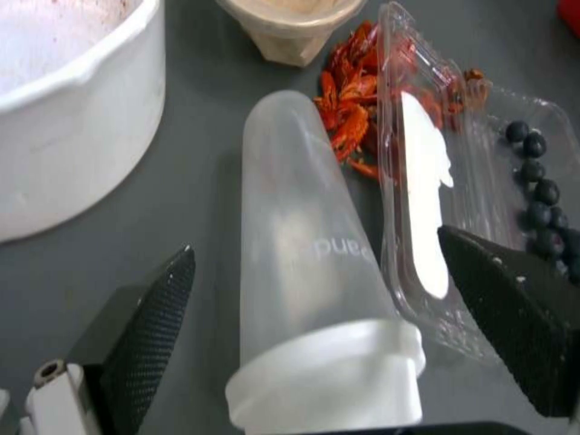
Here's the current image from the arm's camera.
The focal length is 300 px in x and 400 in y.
Of the white bowl @ (72, 121) and the tan bowl @ (290, 30), which one is farther from the camera? Answer in a sentence.
Looking at the tan bowl @ (290, 30) and the white bowl @ (72, 121), the one further back is the tan bowl.

Kindly provide the distance between the white bowl @ (72, 121) and the tan bowl @ (290, 30). Round it. Answer in a sentence.
In the real scene, the white bowl @ (72, 121) and the tan bowl @ (290, 30) are separated by 14 centimeters, point to point.

Which is closer: the spot at pixel (264, 381), the spot at pixel (578, 252)? Answer in a sentence.
In this photo, of the spot at pixel (264, 381) and the spot at pixel (578, 252), the one closer to the camera is the spot at pixel (264, 381).

Tell me the distance from the viewpoint to the spot at pixel (403, 268). Round it. Answer in a sentence.
The spot at pixel (403, 268) sits 19 centimeters from the camera.

What's the distance to the spot at pixel (144, 64) from the camera position? Round it. Answer in a sentence.
Measured from the camera, the spot at pixel (144, 64) is 17 centimeters away.

